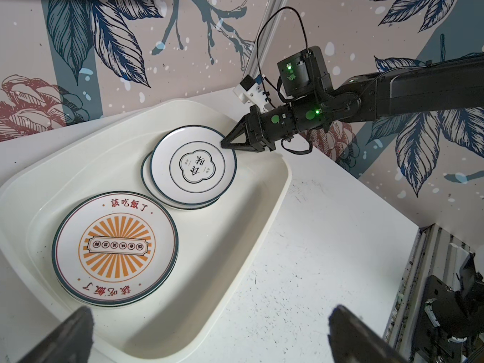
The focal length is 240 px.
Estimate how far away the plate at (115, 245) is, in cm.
38.0
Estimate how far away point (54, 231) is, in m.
0.378
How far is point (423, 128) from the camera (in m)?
0.618
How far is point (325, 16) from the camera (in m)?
0.687
